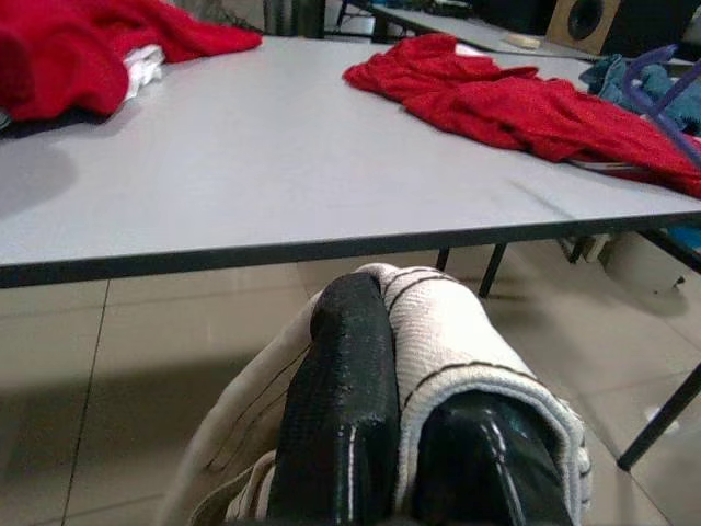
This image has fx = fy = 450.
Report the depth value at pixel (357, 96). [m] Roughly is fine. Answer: about 0.54 meters
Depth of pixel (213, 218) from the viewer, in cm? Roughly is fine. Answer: about 28 centimeters
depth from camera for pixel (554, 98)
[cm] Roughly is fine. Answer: about 48 centimeters
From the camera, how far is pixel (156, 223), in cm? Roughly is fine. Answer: about 27 centimeters
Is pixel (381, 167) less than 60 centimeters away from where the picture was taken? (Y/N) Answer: Y
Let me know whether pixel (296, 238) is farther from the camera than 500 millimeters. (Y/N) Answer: N
